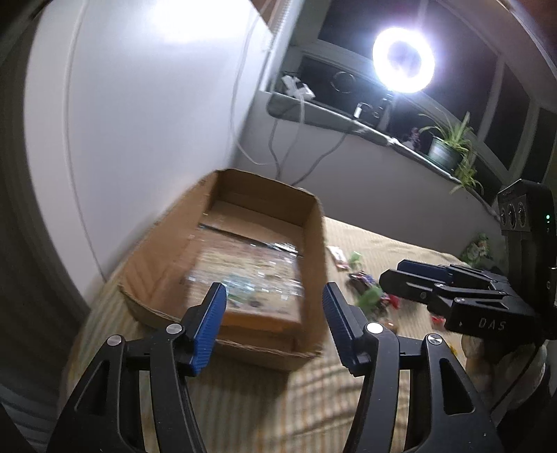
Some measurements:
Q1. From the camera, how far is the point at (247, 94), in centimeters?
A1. About 51.0 centimeters from the camera.

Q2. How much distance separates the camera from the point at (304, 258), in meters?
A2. It's roughly 0.290 meters from the lens.

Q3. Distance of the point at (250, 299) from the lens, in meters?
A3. I'd say 0.185 meters.

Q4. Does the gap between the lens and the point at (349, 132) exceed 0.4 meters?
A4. Yep

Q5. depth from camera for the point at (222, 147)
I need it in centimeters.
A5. I'd estimate 49.8 centimeters.

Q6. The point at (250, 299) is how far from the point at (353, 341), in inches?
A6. Around 5.1 inches, point to point.

